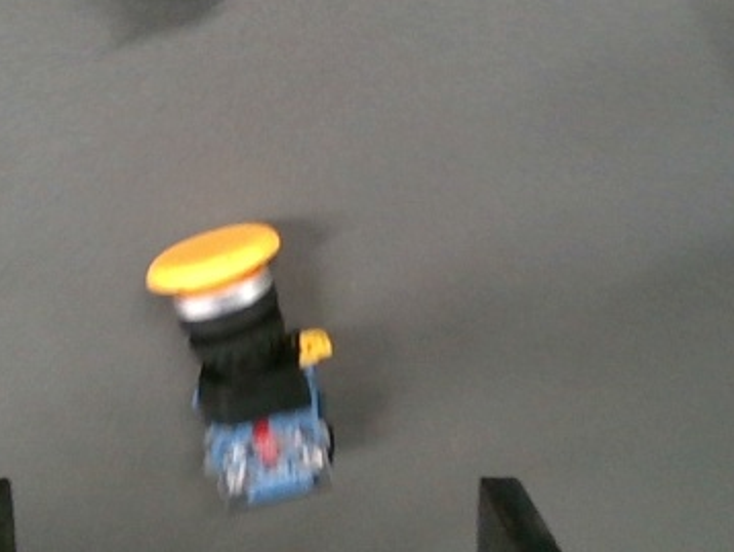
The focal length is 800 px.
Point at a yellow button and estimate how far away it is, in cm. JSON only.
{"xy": [224, 255], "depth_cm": 22.0}
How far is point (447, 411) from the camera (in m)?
0.26
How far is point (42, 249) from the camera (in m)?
0.25
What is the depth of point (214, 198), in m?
0.24
